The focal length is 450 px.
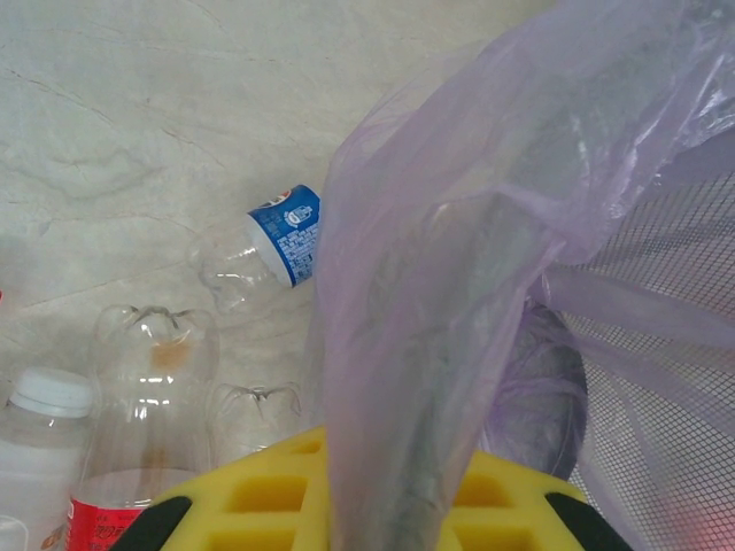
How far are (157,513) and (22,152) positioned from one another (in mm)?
331

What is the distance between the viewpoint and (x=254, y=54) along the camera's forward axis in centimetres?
34.2

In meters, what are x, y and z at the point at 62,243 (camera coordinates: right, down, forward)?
(-0.198, -0.022, 0.296)

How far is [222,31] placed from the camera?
0.338 metres

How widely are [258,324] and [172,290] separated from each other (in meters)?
0.063

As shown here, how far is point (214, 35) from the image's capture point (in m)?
0.336

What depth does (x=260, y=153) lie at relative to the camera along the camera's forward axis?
334 millimetres

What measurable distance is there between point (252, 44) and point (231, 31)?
1.8 cm

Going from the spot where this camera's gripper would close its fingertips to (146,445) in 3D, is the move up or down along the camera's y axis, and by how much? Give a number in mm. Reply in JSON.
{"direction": "down", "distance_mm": 75}

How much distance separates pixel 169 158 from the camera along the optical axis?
1.044 ft

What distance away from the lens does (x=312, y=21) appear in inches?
14.02

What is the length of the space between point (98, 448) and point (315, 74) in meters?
0.306

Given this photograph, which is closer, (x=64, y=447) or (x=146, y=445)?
(x=64, y=447)

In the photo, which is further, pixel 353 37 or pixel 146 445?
pixel 353 37

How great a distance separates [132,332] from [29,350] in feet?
0.203

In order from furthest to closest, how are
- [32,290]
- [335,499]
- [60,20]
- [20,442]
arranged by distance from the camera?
[60,20] → [32,290] → [20,442] → [335,499]

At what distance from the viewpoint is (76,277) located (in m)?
0.296

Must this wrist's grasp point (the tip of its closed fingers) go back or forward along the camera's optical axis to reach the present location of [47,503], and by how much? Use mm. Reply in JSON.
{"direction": "forward", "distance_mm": 148}

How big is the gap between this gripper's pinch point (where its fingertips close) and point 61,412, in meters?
0.226

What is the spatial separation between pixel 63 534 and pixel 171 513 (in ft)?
0.851

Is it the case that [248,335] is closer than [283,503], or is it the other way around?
[283,503]

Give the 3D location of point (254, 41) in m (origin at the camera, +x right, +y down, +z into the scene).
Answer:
(-0.082, -0.180, 0.343)

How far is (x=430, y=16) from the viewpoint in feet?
1.249

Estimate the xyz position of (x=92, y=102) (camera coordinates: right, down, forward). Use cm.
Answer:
(-18.7, -12.1, 31.1)

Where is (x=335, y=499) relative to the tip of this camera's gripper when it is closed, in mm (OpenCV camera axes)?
(-4, -5, -32)

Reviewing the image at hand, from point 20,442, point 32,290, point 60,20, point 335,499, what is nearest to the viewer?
point 335,499

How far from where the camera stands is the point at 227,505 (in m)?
0.061
